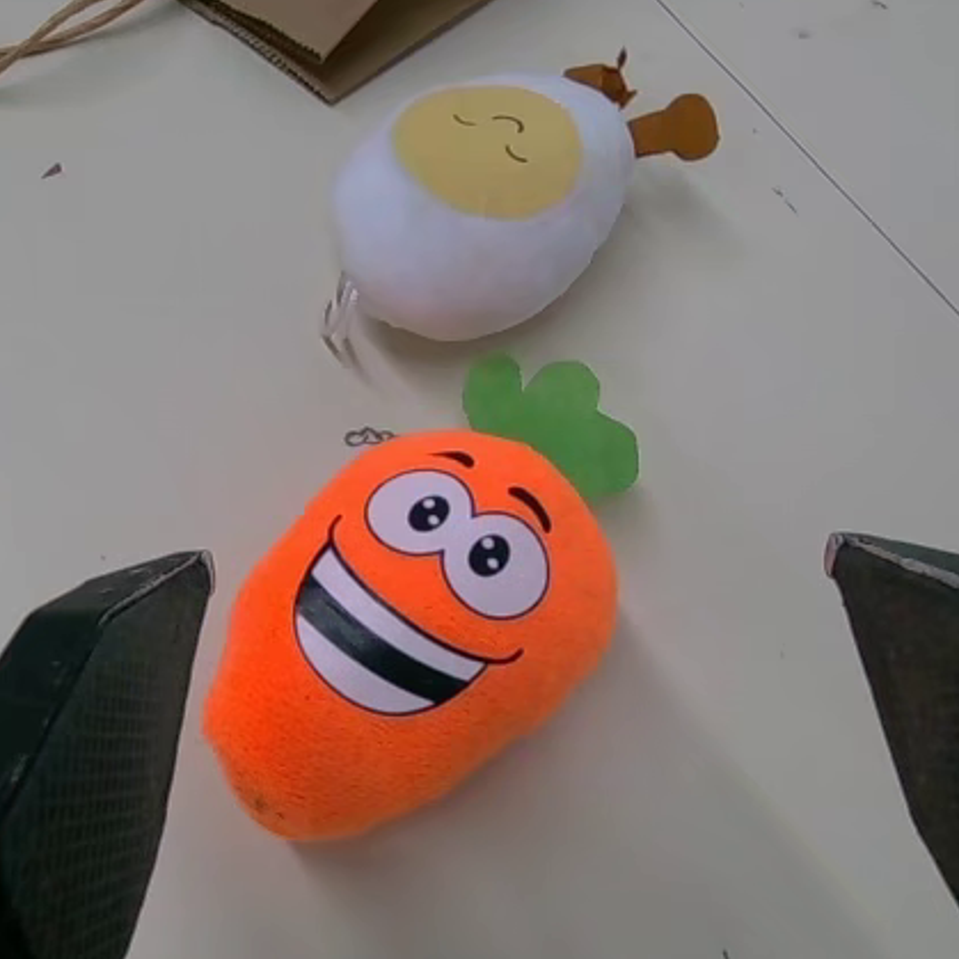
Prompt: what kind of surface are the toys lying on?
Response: a plain off-white flat surface, maybe a tabletop

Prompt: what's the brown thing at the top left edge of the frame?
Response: looks like a brown paper bag with twisted handles

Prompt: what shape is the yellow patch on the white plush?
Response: oval

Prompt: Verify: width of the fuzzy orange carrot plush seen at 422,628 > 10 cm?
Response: nope

